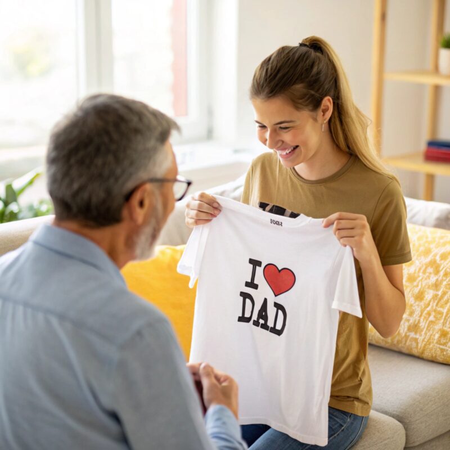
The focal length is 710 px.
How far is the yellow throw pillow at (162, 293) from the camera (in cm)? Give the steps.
Edges: (134, 262), (187, 359)
True size ≈ 33.4 cm
Size in pixels = √((187 - 134)² + (359 - 262)²) = 111 px
Depth = focal length × true size / size in pixels = 710 × 33.4 / 111 = 213.6 cm
